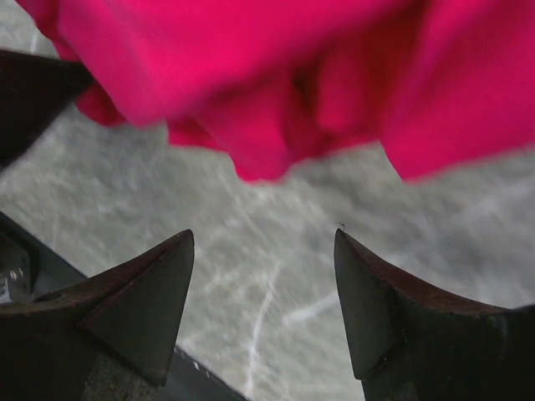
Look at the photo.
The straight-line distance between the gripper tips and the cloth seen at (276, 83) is 0.067 m.
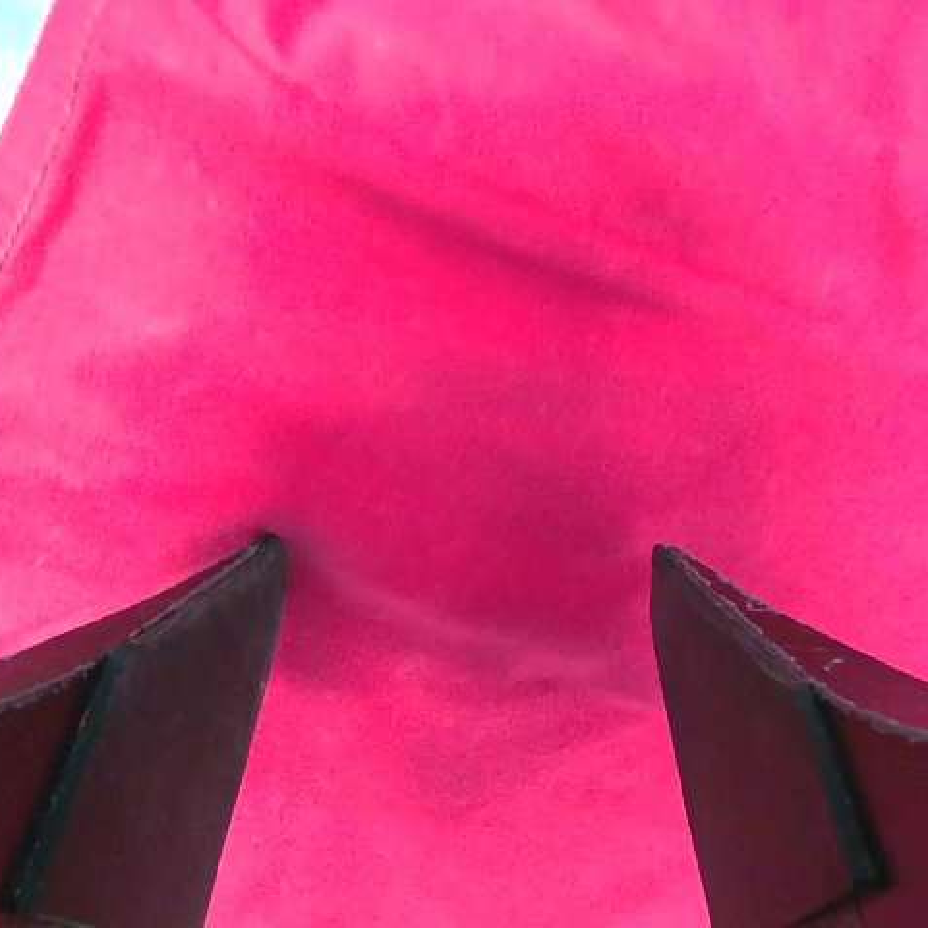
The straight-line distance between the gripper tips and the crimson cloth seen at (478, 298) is 0.050 m.
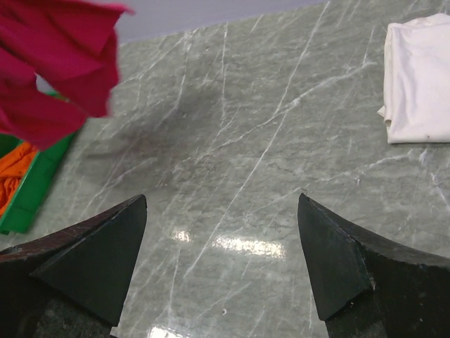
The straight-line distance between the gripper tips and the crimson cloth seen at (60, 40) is 0.370 m.
